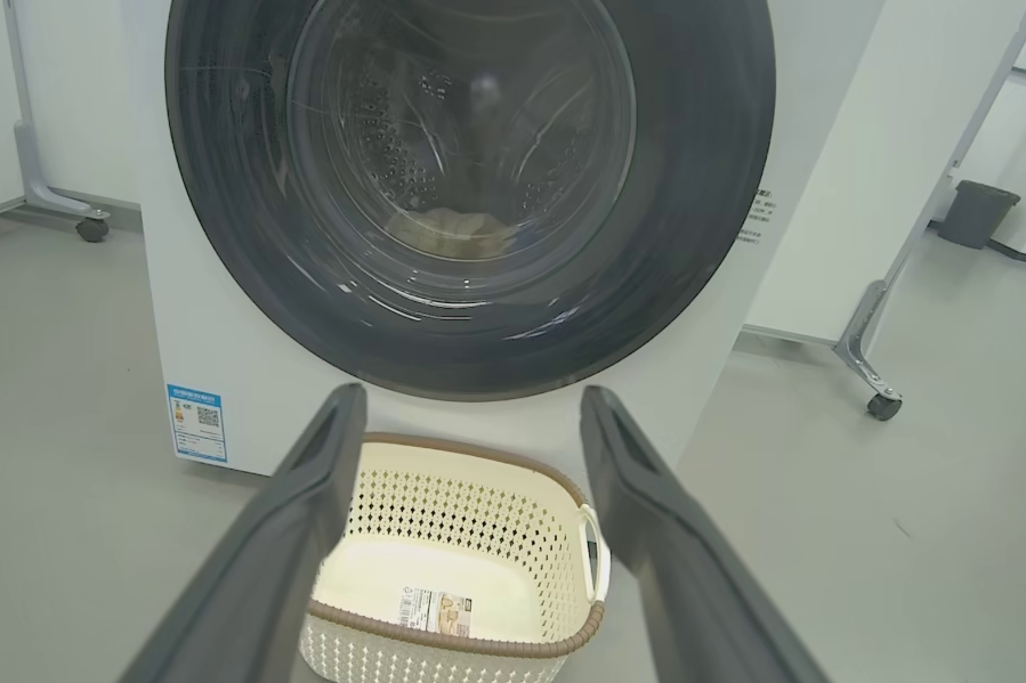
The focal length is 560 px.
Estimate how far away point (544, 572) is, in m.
0.609
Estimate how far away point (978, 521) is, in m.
0.872
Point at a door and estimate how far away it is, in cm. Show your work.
Position in the image: (700, 151)
Edge pixels: (178, 161), (765, 161)
Size in the image = 765 - 178 = 587 px
True size ≈ 46.4 cm
Distance = focal length × true size / size in the image = 560 × 46.4 / 587 = 44.3 cm
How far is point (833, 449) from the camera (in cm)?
98.8
